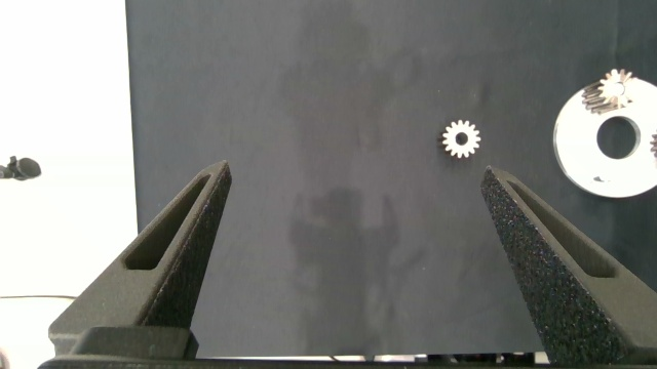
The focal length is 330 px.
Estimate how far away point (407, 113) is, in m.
0.40
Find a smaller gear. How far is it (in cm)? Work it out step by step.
Pixel: (462, 137)
Edge pixels: (445, 138), (480, 138)
Span in the image = 480 - 445 = 35 px
Physical span ≈ 4.0 cm
Distance from the camera = focal length * physical span / span in the image = 330 * 4.0 / 35 = 37.7 cm
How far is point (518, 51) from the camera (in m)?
0.40
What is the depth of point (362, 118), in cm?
40.7
